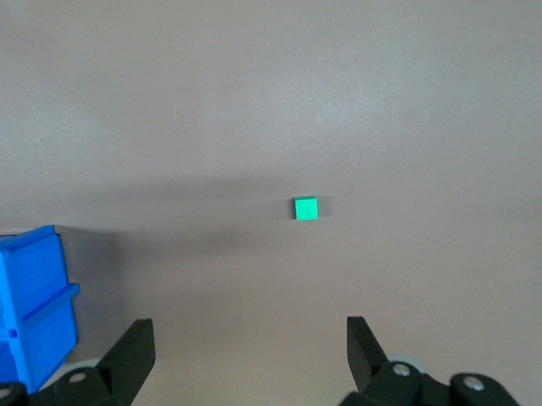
Input: What gripper opening do I need for the small bright green cube (mm)? Reply in plain English.
Output: The small bright green cube is approximately 37 millimetres in width.
Input: So how far away from us is the small bright green cube in this picture (mm)? Reply in plain English.
Output: The camera is separated from the small bright green cube by 549 millimetres.
